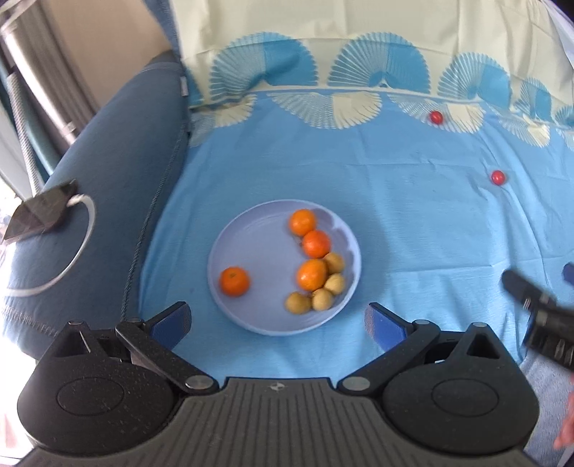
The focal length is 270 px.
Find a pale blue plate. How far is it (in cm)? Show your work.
Location: (258, 248)
Endpoints: (208, 283), (360, 251)
Size in the image = √((360 - 208)² + (283 - 251)²) = 155 px
Actual size ≈ 19.7 cm
Distance = focal length × actual size / size in the image = 270 × 19.7 / 155 = 34.3 cm
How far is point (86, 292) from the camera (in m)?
0.25
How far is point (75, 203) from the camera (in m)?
0.25
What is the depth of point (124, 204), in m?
0.34
